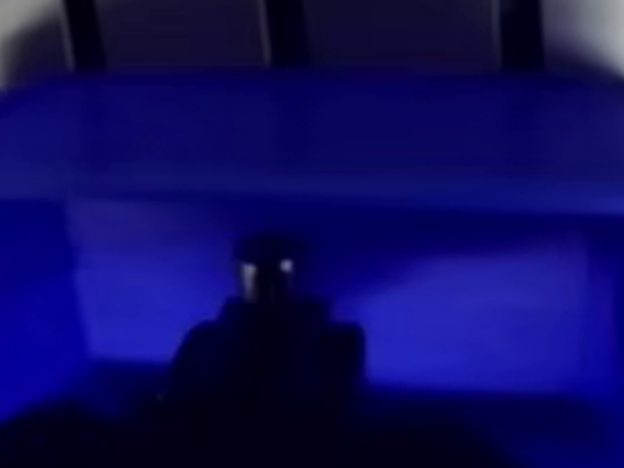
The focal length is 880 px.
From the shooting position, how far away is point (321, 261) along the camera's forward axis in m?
0.20

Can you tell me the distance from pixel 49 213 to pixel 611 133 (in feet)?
0.45

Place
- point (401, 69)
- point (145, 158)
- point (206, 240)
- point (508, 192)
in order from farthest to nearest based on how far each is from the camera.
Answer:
point (206, 240) > point (401, 69) > point (145, 158) > point (508, 192)

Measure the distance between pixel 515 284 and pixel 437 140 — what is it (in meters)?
0.07

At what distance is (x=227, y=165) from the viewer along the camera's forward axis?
0.13 meters

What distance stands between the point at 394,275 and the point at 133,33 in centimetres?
8.2

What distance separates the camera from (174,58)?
19.6 centimetres

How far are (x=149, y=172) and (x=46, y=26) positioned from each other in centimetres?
9.2

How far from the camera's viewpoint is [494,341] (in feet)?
0.67

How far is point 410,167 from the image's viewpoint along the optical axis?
0.12 m

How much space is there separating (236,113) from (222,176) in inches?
1.31

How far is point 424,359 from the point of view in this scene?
209 millimetres

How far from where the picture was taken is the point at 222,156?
5.22 inches

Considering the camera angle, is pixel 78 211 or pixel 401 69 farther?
pixel 78 211

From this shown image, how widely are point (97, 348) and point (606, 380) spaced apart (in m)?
0.13

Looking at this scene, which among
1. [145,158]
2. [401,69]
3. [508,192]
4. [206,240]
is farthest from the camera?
[206,240]

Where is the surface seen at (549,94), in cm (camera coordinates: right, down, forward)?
(4.4, -2.6, 15.9)

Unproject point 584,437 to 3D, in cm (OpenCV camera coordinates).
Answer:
(6.5, 4.9, 19.9)

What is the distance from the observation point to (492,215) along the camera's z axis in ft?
0.63

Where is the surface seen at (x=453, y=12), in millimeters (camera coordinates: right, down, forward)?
(29, -46, 177)

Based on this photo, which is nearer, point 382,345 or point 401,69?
point 401,69

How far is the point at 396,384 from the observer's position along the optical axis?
214mm
